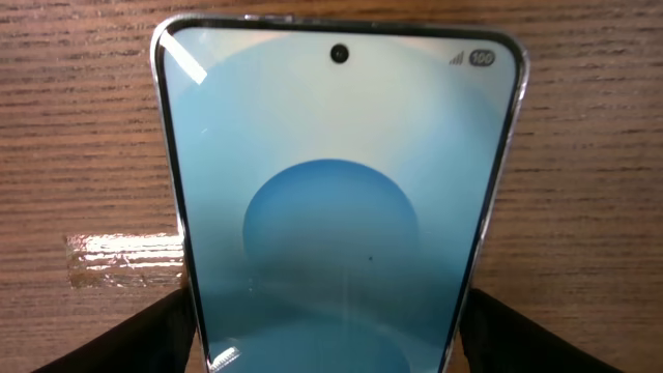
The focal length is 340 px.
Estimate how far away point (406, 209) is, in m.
0.079
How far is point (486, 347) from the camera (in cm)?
8.3
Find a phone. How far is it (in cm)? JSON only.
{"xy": [339, 119], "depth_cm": 7.0}
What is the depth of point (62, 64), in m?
0.071
